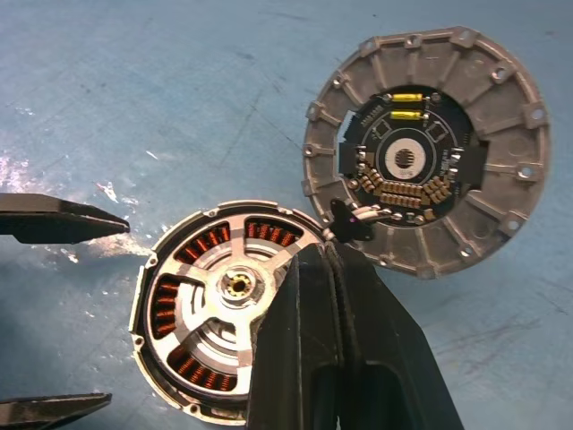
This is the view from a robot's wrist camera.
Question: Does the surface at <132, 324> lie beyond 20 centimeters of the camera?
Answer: No

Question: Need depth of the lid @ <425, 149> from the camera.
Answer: ~0.133 meters

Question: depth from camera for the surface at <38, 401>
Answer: ~0.120 meters

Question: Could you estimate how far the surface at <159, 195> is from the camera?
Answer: ~0.208 meters

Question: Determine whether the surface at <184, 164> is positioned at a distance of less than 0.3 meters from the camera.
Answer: Yes

